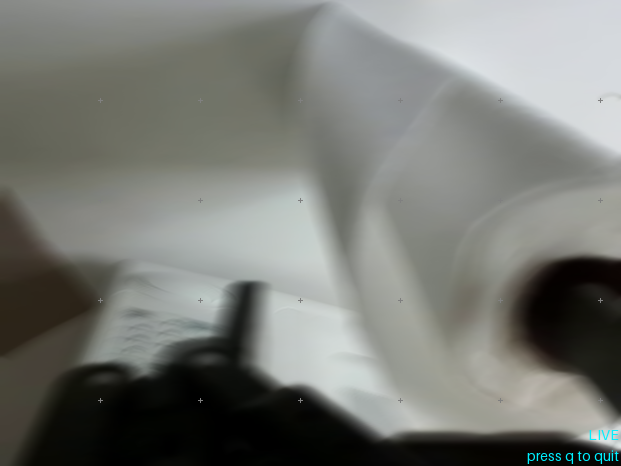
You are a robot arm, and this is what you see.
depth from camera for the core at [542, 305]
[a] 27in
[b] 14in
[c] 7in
c
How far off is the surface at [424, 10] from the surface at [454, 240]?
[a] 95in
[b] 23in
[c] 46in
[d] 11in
d
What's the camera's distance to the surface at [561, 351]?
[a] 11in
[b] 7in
b
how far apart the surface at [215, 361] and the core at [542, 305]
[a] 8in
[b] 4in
b
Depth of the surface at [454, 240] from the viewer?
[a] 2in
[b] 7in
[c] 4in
b
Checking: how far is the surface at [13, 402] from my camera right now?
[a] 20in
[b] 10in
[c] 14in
a
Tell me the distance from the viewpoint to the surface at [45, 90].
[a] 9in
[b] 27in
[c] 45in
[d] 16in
d
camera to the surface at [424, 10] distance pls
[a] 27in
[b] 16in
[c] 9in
b
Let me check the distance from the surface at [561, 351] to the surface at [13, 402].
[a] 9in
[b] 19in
b
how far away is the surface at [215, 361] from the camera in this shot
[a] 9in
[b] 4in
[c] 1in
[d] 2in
b
